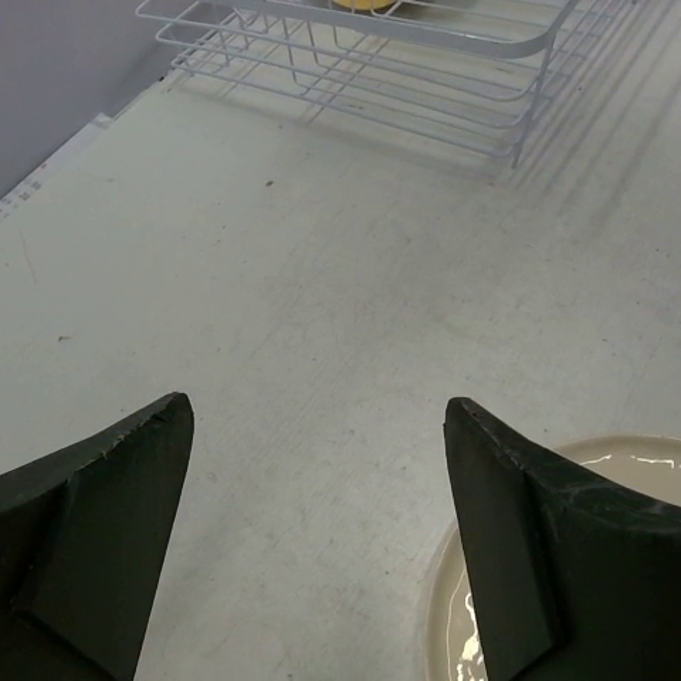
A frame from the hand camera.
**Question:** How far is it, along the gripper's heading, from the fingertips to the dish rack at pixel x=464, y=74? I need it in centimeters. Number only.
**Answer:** 41.8

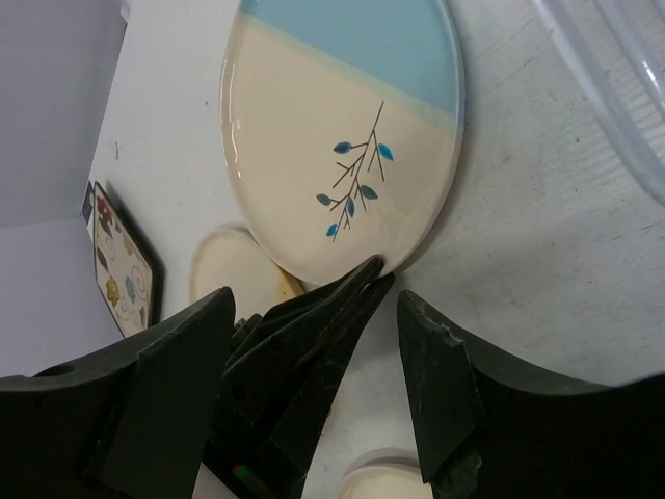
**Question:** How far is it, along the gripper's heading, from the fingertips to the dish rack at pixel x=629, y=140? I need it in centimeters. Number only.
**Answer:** 4.7

